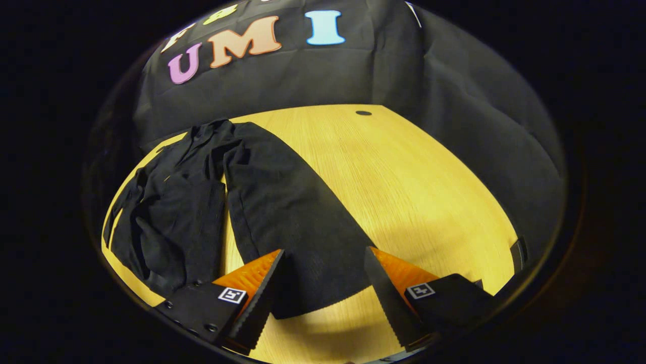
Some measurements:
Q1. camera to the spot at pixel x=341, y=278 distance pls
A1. Roughly 0.142 m

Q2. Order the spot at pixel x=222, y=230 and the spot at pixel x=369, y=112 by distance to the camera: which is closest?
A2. The spot at pixel x=222, y=230

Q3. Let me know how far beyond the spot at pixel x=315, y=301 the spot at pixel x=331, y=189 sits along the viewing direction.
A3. Roughly 0.101 m

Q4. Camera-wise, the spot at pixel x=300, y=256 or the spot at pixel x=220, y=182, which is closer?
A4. The spot at pixel x=300, y=256

